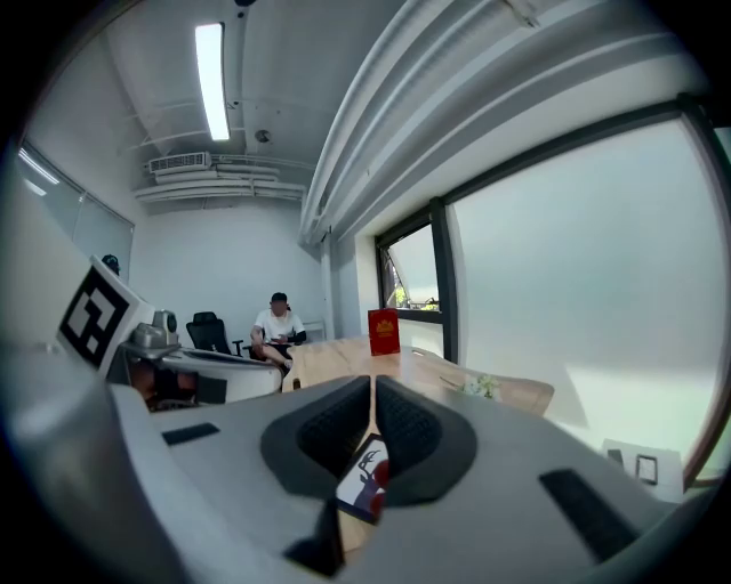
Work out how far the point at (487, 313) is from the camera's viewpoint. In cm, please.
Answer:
Roughly 97.1 centimetres from the viewpoint.
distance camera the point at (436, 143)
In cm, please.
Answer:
Depth: 77.7 centimetres.
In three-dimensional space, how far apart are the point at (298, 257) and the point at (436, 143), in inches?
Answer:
approx 93.1 inches
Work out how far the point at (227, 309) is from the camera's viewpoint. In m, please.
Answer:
Somewhere near 2.066 metres.
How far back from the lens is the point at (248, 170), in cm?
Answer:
187.1 centimetres from the camera.
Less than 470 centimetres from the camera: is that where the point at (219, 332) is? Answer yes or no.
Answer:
yes
